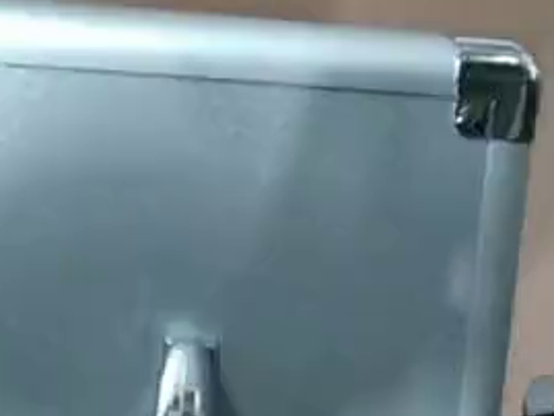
the spot at x=25, y=213 depth estimate ... 6.3 inches
the spot at x=303, y=9 / the spot at x=412, y=147 distance ... 7.0 inches
farther target (the spot at x=373, y=54, the spot at x=303, y=9) ... the spot at x=303, y=9
depth order the spot at x=517, y=330 vs the spot at x=412, y=147 - farther ... the spot at x=517, y=330
the spot at x=235, y=408 to the spot at x=373, y=54 straight line ... 3.0 inches
dist the spot at x=229, y=318 to the spot at x=25, y=213 ... 1.8 inches
the spot at x=235, y=408 depth from viewpoint ... 6.5 inches
the spot at x=229, y=318 depth (from camera) ... 6.5 inches
